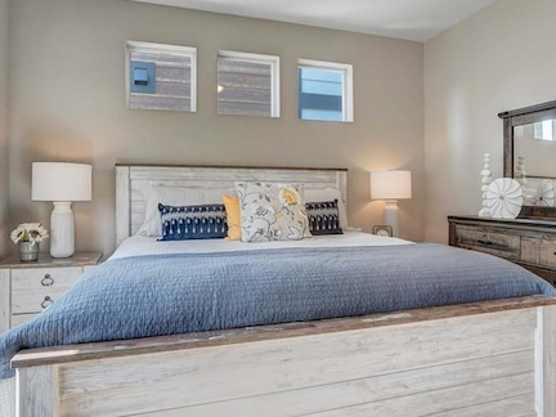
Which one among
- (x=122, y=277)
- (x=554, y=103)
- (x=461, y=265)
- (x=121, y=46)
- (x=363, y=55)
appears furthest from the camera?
(x=363, y=55)

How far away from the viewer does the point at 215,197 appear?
299 cm

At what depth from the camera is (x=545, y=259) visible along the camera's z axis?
2330 millimetres

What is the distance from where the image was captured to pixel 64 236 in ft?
9.23

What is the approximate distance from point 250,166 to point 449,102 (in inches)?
77.8

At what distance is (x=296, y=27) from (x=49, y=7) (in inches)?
79.0

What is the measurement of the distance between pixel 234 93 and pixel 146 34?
2.81 ft

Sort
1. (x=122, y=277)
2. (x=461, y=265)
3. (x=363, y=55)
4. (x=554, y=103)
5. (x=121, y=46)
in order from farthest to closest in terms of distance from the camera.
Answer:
1. (x=363, y=55)
2. (x=121, y=46)
3. (x=554, y=103)
4. (x=461, y=265)
5. (x=122, y=277)

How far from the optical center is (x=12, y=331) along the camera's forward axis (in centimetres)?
114

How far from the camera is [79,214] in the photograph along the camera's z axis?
3.13 metres

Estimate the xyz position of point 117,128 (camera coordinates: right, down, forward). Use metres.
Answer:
(-1.28, -0.65, 3.18)

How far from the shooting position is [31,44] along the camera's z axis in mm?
2983

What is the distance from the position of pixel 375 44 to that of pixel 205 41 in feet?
5.46

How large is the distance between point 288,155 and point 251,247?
1.53 meters

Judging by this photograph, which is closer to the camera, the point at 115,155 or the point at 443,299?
the point at 443,299

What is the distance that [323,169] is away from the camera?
142 inches

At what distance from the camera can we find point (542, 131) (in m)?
2.73

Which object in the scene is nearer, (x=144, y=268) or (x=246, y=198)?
(x=144, y=268)

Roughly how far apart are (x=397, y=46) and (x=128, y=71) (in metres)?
2.57

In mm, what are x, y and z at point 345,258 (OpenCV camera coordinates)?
(287, 208, 1687)

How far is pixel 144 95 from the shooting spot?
3340 mm

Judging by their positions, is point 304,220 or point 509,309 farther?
point 304,220

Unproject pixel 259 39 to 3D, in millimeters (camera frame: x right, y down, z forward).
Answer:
(-165, -1507, 3477)
